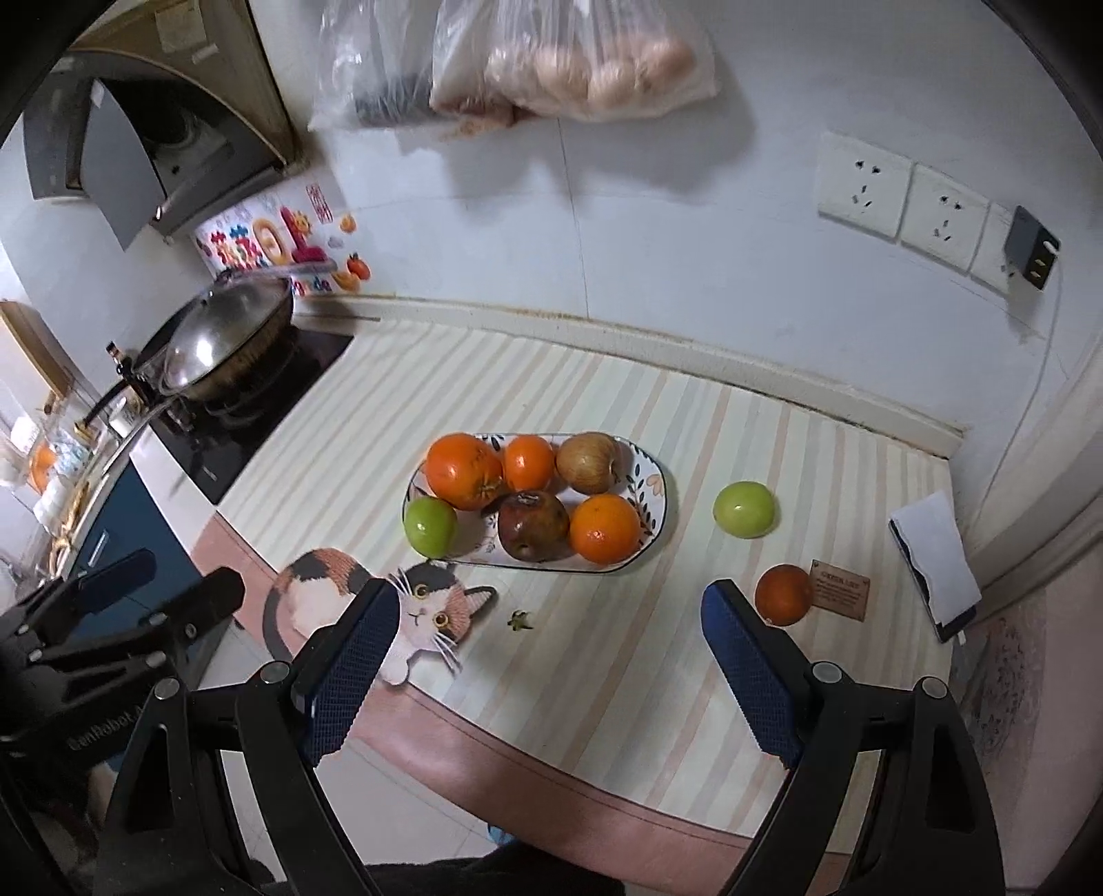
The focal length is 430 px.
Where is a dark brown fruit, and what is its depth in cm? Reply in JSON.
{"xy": [534, 524], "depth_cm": 36.7}
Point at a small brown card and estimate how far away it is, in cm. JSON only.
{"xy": [840, 592], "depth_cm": 33.8}
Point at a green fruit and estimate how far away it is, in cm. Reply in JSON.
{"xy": [744, 508], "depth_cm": 36.4}
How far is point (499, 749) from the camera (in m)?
0.31
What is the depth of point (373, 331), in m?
0.72
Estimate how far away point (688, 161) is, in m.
0.32
